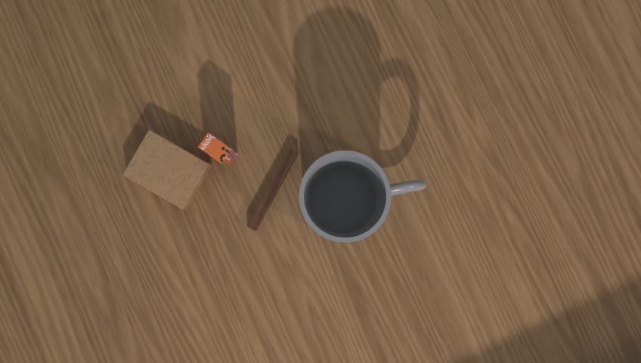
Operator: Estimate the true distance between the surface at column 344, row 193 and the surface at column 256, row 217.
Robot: 10 centimeters
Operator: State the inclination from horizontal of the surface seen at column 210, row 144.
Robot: 0°
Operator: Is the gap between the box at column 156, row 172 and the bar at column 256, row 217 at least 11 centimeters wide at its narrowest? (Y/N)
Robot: N
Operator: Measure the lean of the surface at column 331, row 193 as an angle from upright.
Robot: 90°
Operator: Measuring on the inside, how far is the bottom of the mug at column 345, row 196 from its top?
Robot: 9 centimeters
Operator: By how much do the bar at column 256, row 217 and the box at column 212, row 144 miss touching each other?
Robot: 5 centimeters
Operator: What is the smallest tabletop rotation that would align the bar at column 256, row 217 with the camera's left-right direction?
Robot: 62°
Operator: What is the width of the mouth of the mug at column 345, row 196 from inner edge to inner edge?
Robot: 8 centimeters
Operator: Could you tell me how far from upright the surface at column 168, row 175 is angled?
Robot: 90°
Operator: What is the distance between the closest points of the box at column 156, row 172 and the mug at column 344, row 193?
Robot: 11 centimeters
